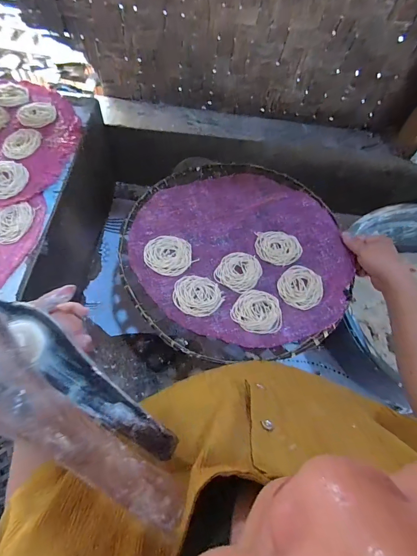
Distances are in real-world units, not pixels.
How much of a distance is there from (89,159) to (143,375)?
0.520 meters

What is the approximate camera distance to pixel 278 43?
0.705 meters

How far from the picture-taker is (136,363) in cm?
63.7

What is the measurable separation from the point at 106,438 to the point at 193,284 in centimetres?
34.0

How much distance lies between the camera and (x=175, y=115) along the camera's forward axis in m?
0.832

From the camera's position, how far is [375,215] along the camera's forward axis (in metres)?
0.655

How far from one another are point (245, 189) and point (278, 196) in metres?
0.063

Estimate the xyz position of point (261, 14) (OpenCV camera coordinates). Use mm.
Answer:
(106, -542, 654)

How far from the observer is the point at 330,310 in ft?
1.602

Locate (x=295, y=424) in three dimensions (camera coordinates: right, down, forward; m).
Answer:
(0.079, 0.136, 0.296)

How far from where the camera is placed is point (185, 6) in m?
0.646

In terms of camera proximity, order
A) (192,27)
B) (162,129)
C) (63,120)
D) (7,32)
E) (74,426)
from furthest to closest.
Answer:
1. (7,32)
2. (162,129)
3. (192,27)
4. (63,120)
5. (74,426)

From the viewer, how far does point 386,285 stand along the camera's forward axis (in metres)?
0.484

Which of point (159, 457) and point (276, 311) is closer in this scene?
point (159, 457)

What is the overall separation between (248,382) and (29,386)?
25.2 cm

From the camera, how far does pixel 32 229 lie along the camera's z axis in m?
0.478

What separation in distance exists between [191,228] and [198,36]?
18.75 inches

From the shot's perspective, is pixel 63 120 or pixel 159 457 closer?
pixel 159 457

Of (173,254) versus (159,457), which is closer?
(159,457)

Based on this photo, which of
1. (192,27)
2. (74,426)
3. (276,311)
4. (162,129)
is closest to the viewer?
(74,426)

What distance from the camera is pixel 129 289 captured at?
481 millimetres

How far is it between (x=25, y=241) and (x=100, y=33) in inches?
22.48

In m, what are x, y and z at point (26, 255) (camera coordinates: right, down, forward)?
(-0.282, -0.033, 0.458)
